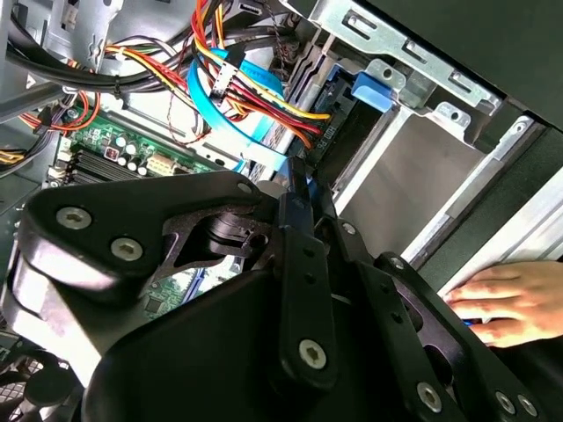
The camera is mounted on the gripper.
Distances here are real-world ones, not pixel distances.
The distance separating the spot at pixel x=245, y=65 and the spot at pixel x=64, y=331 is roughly 14.8 centimetres.
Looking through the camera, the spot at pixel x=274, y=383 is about 6.3 centimetres away.
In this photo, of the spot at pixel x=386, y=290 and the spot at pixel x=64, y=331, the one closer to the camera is the spot at pixel x=64, y=331.
